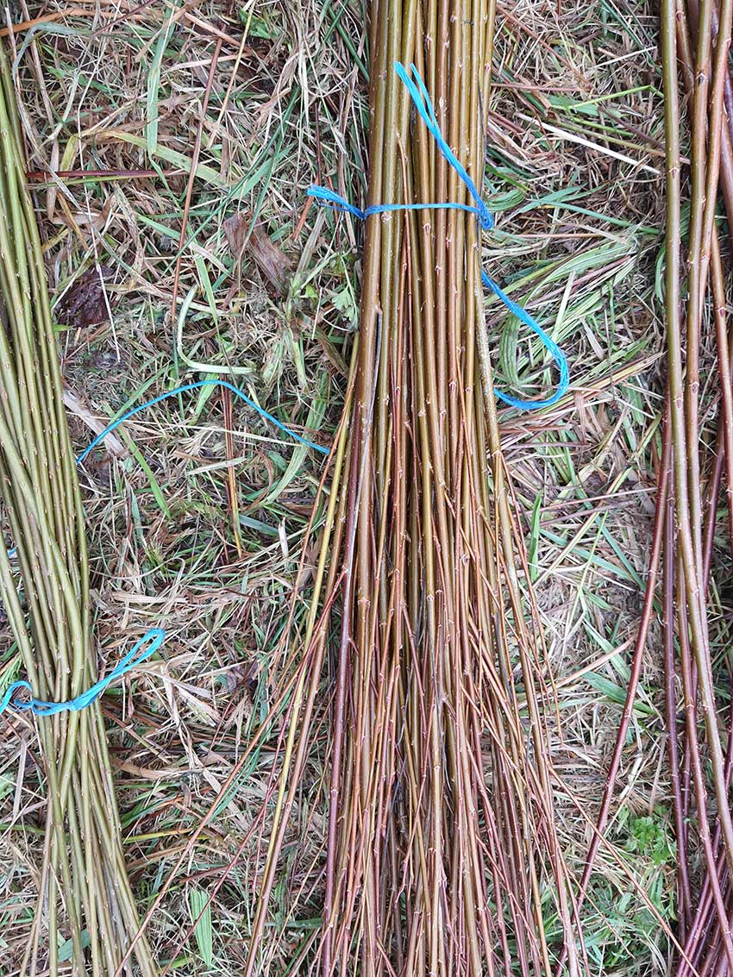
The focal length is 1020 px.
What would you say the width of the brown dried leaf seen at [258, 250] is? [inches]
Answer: 1.2 in
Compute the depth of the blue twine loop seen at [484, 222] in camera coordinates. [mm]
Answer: 836 mm
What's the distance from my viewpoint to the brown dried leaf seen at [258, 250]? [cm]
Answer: 86.1 cm
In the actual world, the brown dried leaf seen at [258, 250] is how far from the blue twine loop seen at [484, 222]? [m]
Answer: 0.190 m
